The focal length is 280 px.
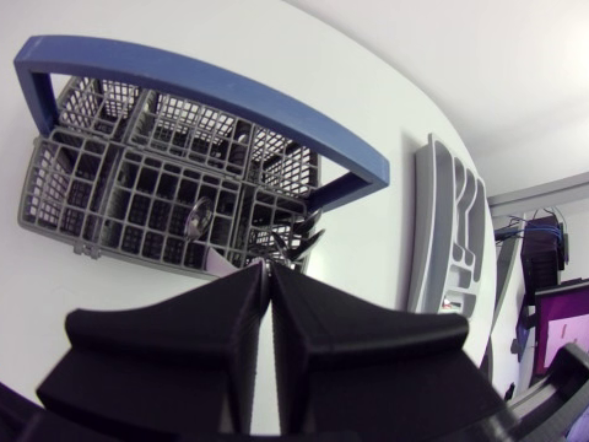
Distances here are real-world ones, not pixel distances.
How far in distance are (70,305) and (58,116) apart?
19.4cm

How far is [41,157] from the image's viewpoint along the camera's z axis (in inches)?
4.95

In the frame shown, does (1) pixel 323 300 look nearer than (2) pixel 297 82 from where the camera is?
Yes

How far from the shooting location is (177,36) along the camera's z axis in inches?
11.87

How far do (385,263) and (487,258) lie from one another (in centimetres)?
51.8

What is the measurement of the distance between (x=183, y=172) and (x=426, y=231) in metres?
0.413

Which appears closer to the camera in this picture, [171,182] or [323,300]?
[323,300]

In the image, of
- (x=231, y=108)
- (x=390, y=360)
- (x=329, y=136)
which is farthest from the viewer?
(x=329, y=136)

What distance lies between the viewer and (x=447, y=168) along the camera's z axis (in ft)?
1.710

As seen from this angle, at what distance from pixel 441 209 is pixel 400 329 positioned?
54.9 cm

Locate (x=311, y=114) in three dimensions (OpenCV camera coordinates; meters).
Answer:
(0.008, -0.047, 0.116)

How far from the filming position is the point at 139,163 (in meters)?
0.163

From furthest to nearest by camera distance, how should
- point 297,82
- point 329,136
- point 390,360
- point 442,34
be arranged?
1. point 442,34
2. point 297,82
3. point 329,136
4. point 390,360

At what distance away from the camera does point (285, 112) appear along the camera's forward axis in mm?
109

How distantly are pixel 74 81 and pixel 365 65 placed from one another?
0.525 m

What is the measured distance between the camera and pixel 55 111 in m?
0.122

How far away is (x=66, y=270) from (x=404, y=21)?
2.303 feet

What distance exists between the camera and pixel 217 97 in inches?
3.76

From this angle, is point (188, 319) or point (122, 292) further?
point (122, 292)

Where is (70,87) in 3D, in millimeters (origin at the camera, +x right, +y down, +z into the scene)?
(-160, -94, 134)

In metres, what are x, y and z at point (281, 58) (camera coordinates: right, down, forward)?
(-0.016, -0.257, 0.388)

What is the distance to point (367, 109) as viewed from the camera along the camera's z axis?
1.550 ft

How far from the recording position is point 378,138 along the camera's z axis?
1.556 ft
